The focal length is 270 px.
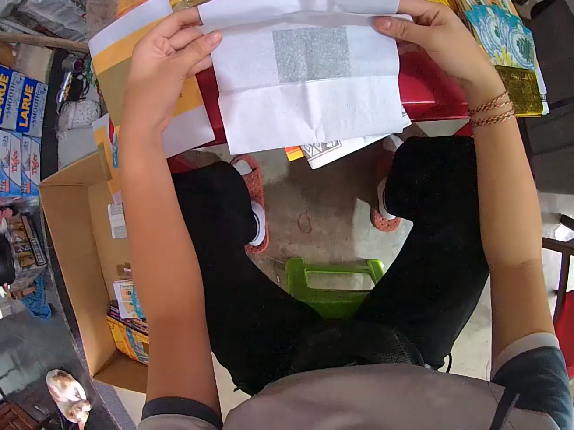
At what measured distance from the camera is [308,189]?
0.769m

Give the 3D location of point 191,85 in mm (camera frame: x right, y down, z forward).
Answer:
(-105, -138, 254)

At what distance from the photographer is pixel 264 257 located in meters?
0.783

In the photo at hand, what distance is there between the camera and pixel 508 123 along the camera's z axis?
0.611 ft

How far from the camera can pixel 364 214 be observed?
2.467 ft

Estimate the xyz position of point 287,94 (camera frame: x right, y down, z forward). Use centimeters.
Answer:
(-0.1, -11.6, 24.2)

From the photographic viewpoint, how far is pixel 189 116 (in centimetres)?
27.2

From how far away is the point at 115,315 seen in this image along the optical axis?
778 millimetres

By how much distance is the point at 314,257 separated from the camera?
78.2 cm

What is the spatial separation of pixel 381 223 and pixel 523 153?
1.813 feet

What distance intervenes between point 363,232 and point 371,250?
63mm

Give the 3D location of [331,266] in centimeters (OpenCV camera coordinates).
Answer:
(13.1, 15.5, 78.6)

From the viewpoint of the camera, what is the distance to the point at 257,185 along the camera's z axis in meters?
0.742

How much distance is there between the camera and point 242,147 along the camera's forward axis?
274 millimetres
